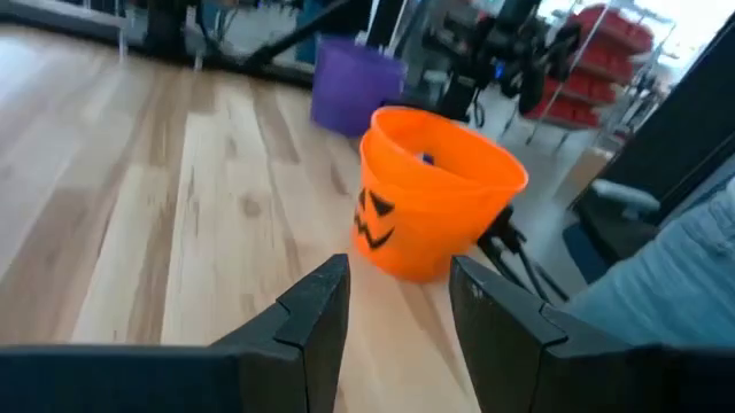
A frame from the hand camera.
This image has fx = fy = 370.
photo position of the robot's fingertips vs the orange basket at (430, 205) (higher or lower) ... lower
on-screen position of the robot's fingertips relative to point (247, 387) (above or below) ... above
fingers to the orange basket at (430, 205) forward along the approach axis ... 7 inches
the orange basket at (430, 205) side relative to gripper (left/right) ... right
